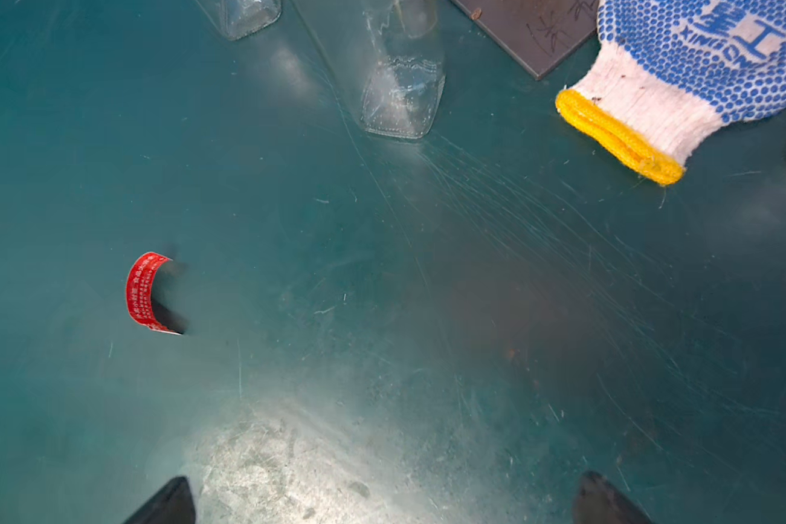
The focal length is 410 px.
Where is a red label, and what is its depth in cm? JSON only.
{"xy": [139, 286], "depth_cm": 28.5}
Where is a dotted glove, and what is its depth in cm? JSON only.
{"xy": [731, 14], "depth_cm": 22.4}
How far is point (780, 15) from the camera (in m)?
0.218
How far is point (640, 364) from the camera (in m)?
0.206
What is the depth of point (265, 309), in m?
0.269
